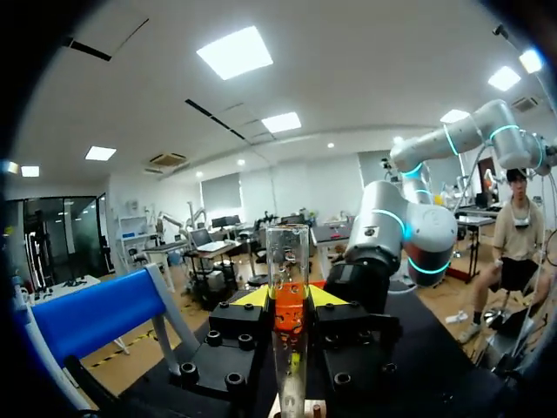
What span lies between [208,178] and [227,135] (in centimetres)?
296.9

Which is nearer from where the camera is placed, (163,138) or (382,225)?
(382,225)

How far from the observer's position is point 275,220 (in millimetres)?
4707

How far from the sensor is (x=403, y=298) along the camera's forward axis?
479 mm

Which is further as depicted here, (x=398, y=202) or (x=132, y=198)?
(x=132, y=198)

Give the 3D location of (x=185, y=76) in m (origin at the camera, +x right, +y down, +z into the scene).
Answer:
(-1.070, -1.489, 1.282)

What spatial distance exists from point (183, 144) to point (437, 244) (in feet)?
12.460

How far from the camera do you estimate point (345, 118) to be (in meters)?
2.979

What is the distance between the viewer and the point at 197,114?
6.960 ft

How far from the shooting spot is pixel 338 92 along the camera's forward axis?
210.1cm

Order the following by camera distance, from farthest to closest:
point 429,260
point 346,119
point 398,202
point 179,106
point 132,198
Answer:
1. point 132,198
2. point 346,119
3. point 179,106
4. point 398,202
5. point 429,260

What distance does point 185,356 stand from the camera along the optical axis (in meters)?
0.310

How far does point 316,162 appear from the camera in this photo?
510.4 centimetres

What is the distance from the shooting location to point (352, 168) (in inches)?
194.65

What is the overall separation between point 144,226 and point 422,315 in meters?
5.235

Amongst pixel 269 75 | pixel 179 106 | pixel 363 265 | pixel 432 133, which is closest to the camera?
pixel 363 265

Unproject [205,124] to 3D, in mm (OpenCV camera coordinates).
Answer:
(-1312, -1491, 2482)

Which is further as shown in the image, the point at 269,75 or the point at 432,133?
the point at 269,75

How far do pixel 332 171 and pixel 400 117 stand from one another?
8.516ft

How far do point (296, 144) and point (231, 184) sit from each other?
2.738m

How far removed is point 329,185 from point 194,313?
4.493 m

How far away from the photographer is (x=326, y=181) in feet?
16.679

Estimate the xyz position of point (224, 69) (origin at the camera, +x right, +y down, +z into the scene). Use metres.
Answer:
(-0.638, -1.490, 1.321)
